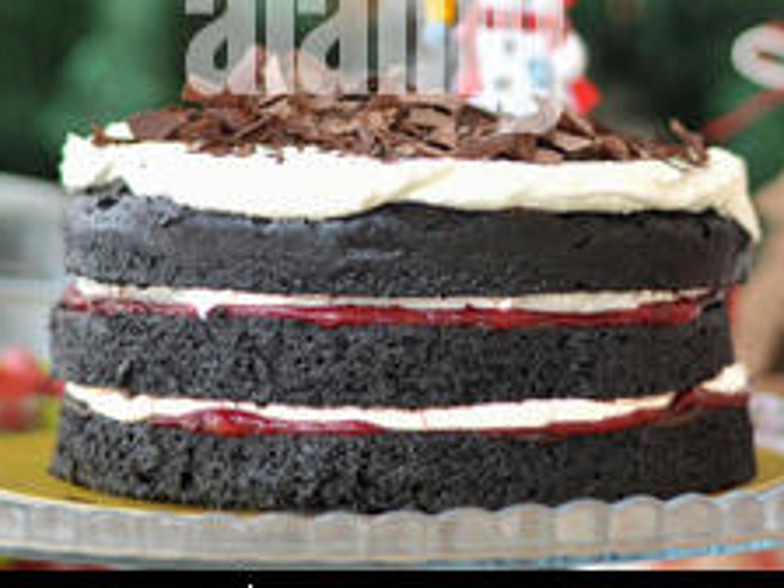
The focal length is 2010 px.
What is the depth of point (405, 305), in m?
1.094
